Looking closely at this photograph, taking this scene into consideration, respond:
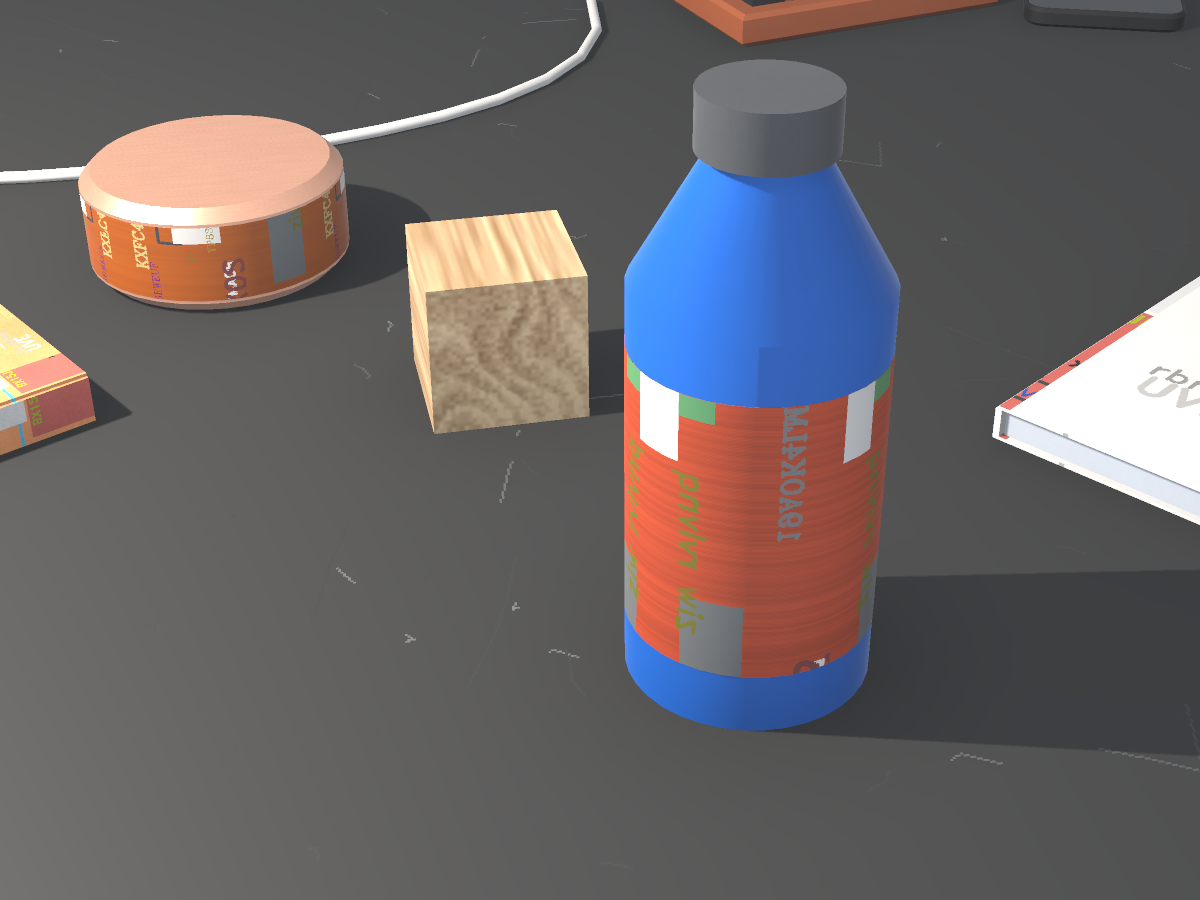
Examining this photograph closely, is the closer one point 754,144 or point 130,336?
point 754,144

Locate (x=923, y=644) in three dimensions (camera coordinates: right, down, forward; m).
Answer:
(0.077, 0.046, 0.442)

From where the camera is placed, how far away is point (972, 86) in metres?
0.75

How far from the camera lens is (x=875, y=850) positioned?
38.4cm

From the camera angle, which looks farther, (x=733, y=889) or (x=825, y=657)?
(x=825, y=657)

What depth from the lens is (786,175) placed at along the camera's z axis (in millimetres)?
361

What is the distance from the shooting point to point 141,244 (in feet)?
1.90

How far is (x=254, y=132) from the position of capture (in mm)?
625

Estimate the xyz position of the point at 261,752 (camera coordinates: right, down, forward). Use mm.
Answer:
(-74, 67, 411)

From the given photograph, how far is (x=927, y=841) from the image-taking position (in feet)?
1.27

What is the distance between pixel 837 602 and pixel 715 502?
1.57 inches

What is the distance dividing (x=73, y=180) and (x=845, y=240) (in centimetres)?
39.6

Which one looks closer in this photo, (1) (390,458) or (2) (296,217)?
(1) (390,458)

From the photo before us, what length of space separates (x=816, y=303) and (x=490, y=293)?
159mm

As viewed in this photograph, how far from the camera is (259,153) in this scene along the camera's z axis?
610mm

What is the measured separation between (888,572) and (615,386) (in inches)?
4.58

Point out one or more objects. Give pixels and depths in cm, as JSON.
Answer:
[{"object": "can", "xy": [215, 211], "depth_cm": 57.4}, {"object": "bottle", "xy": [757, 412], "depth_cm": 37.3}]

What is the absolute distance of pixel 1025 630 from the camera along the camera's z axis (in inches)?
17.58
